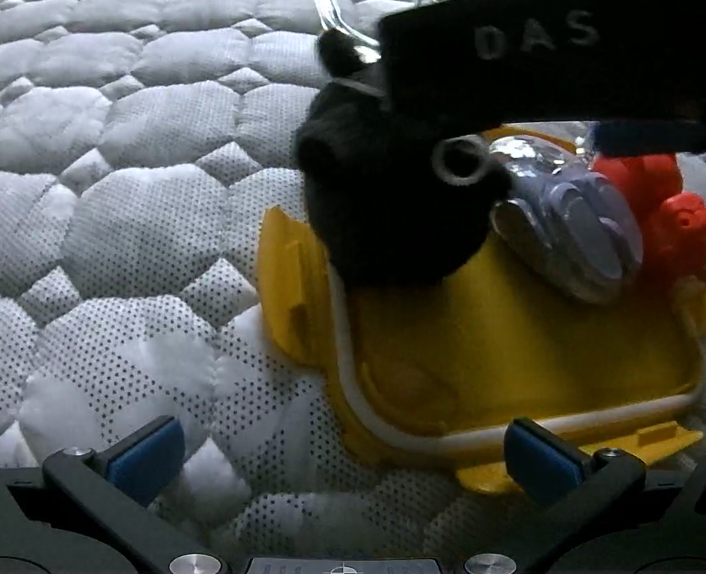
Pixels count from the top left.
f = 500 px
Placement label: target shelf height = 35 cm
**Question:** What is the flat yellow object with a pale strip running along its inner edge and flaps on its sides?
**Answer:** It appears to be the lid of a storage container.

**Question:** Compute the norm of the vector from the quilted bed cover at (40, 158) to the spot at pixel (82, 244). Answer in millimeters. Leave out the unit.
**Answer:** 65

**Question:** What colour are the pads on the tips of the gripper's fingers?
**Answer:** Dark blue

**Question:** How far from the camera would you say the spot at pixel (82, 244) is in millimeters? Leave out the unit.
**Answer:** 180

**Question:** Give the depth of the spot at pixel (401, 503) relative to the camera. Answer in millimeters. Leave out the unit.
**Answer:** 153

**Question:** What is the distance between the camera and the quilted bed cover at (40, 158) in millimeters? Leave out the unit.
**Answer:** 201

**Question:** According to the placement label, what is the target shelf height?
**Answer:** 35 cm

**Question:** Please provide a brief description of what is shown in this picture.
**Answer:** A robotic gripper is positioned above a quilted, light-coloured surface on which a yellow lid holds a fuzzy black object, a clear shiny item and a red object, while a dark bar marked with letters extends in from the upper right.

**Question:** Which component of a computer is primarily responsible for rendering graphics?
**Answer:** The graphics processing unit (GPU)

